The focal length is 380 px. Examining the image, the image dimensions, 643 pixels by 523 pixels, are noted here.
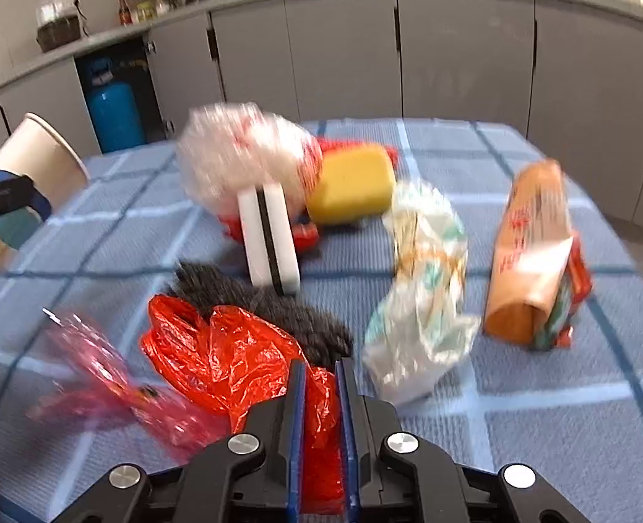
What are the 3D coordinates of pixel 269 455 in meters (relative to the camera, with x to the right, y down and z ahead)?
(-0.011, 0.041, 0.073)

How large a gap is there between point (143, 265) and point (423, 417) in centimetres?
24.8

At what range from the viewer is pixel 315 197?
0.288 m

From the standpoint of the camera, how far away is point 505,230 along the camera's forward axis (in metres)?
0.264

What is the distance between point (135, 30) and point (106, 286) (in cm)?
178.7

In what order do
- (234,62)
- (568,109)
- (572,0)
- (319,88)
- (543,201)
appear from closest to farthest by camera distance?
(543,201), (572,0), (568,109), (319,88), (234,62)

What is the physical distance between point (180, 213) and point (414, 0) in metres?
1.051

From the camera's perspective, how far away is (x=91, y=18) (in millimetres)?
1592

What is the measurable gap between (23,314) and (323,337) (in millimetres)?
285

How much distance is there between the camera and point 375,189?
278mm

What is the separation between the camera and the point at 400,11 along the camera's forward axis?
99.9 cm

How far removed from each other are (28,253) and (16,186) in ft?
0.869

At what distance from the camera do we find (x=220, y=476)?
0.063 meters

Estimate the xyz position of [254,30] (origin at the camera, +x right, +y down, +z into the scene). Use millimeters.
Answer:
(-256, -906, 1284)

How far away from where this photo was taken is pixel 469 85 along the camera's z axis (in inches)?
40.92

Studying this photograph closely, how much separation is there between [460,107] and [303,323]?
1.153m

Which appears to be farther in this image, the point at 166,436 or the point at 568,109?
the point at 568,109

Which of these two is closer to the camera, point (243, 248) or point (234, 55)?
point (243, 248)

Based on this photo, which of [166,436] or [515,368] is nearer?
[166,436]

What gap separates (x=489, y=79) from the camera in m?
0.993

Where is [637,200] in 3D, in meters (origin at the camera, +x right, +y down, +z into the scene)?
(1.019, -0.209, 0.911)

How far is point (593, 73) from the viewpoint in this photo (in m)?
0.792

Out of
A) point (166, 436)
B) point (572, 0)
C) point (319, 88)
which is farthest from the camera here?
point (319, 88)
